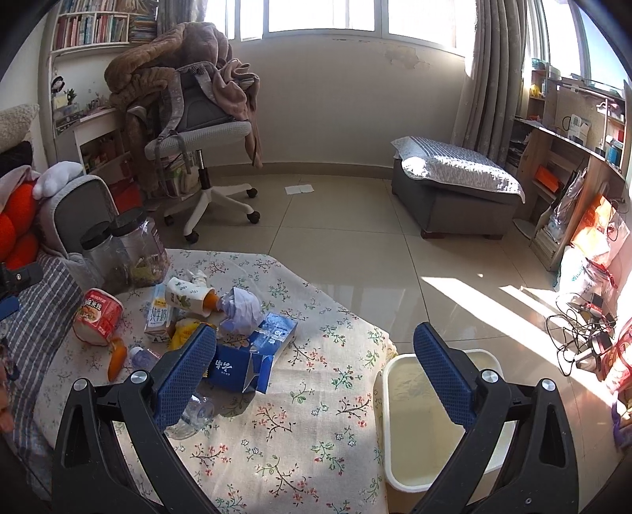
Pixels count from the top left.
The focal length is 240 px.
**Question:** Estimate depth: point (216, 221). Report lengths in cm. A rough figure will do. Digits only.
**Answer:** 120

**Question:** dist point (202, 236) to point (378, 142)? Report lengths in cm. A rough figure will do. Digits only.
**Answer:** 130

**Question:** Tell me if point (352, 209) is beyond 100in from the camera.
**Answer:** nope

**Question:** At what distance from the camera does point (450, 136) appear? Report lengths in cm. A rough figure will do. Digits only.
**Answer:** 141

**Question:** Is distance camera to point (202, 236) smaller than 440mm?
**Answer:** nope

